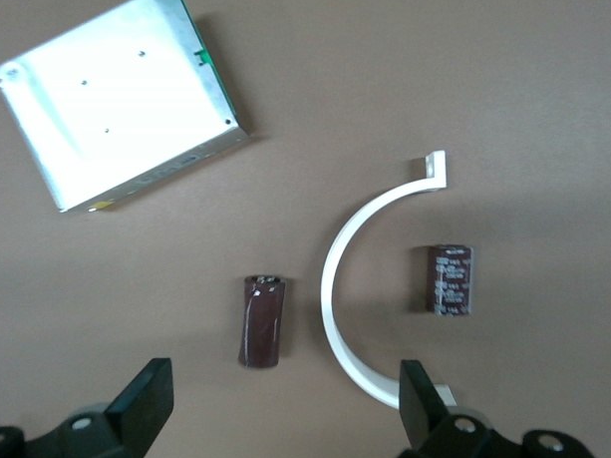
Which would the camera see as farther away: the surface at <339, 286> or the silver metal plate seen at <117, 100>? The surface at <339, 286>.
